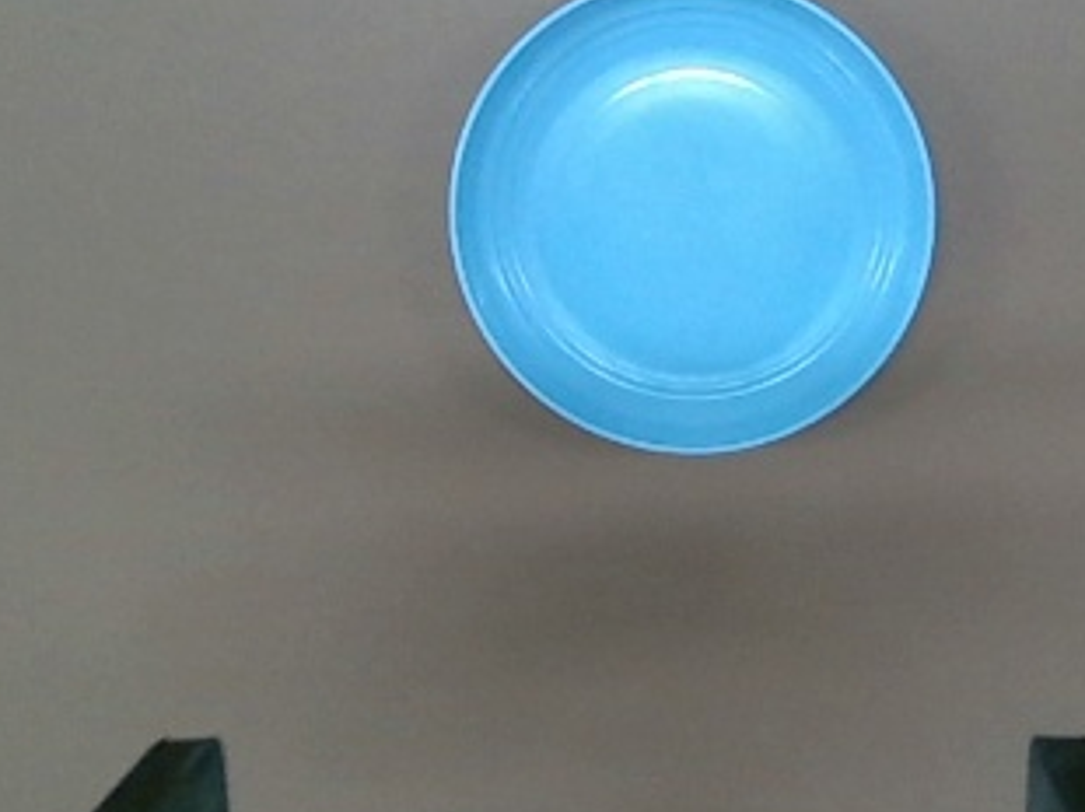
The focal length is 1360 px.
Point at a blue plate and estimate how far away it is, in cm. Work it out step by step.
Location: (694, 173)
Opposite edges: (453, 213), (932, 213)
Size in the image = 932 − 453 = 479 px
Actual size ≈ 19.5 cm
Depth = focal length × actual size / size in the image = 1360 × 19.5 / 479 = 55.4 cm
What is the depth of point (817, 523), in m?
0.59
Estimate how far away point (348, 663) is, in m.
0.60
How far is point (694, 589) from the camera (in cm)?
59.7
